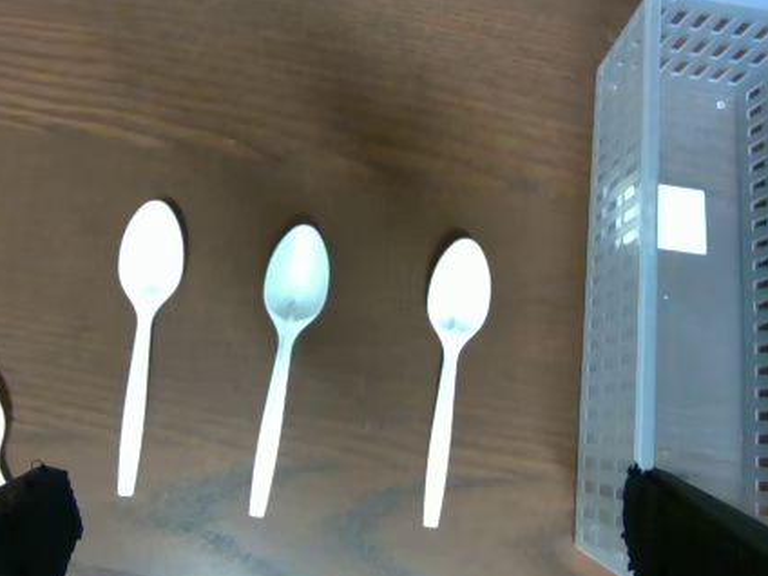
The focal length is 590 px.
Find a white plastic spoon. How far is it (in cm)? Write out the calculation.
Location: (151, 261)
Edge pixels: (128, 496), (157, 202)
Apparent size = √((157 − 128)² + (496 − 202)²) = 295 px
Physical size ≈ 16.8 cm
Depth = focal length × physical size ÷ apparent size = 590 × 16.8 ÷ 295 = 33.6 cm
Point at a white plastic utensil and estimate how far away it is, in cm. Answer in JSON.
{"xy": [296, 283], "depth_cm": 34.5}
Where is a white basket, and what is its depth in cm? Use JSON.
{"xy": [743, 392], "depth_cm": 36.1}
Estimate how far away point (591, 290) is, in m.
0.36
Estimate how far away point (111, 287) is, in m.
0.35
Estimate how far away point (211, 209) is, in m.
0.36
